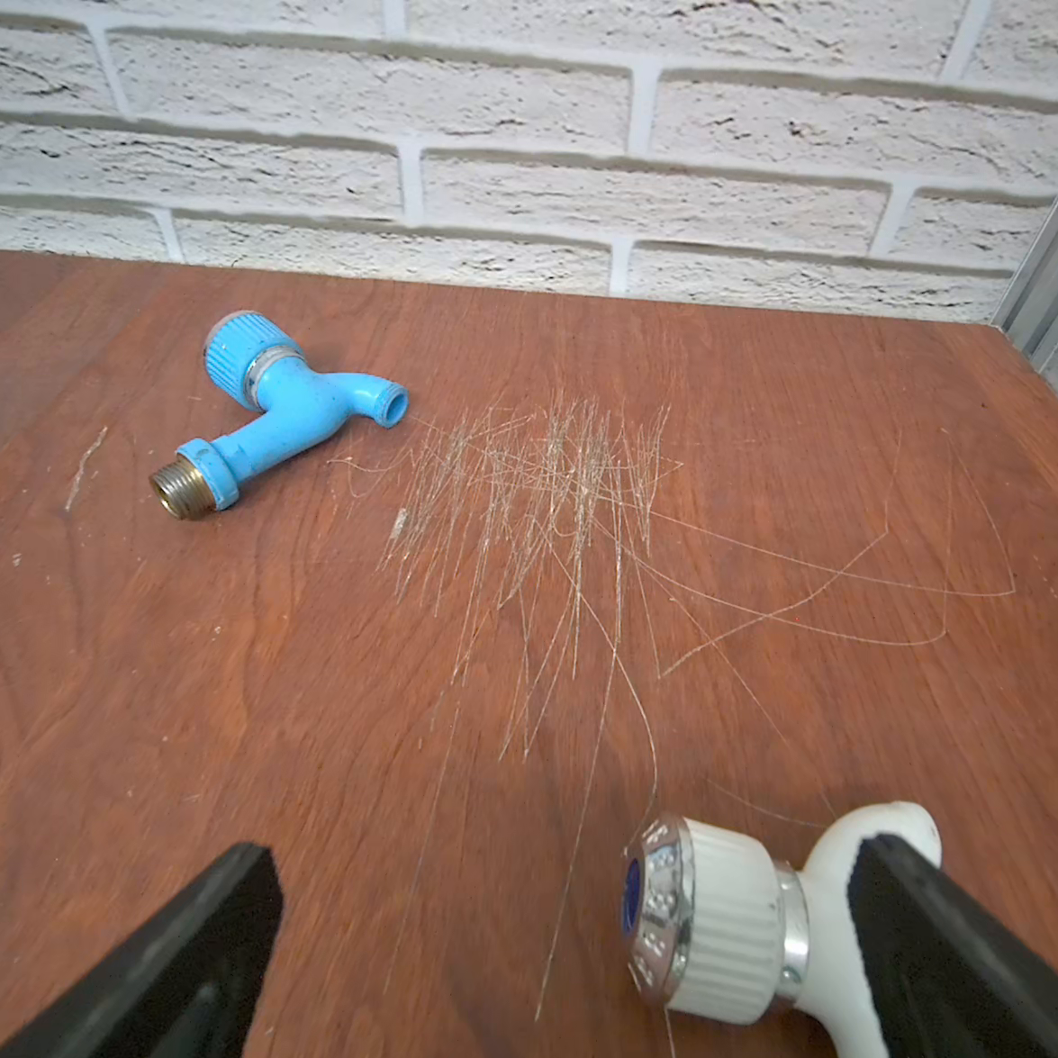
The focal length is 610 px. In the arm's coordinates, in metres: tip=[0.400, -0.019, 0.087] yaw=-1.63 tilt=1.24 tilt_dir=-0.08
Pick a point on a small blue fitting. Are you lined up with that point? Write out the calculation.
Small blue fitting: pixel (301, 399)
Going straight down, the gripper lands at: (561, 984)
Offset right in the image ≈ -0.113 m
Offset up in the image ≈ 0.185 m
Image right, in the arm's axes = (cos(yaw), sin(yaw)) = (cos(-1.63), sin(-1.63)) = (-0.059, -0.998)
Image up, in the arm's axes = (-sin(yaw), cos(yaw)) = (0.998, -0.059)
Move = offset right × image right + offset up × image up = -0.113 × (-0.059, -0.998) + 0.185 × (0.998, -0.059) = (0.191, 0.102) m
Goal = tip + move = (0.400, -0.019) + (0.191, 0.102) = (0.591, 0.083) m
Distance to move = √(0.191² + 0.102²) = 0.217 m
Lined up (within 0.02 m)? 0.217 ≥ 0.02, so no
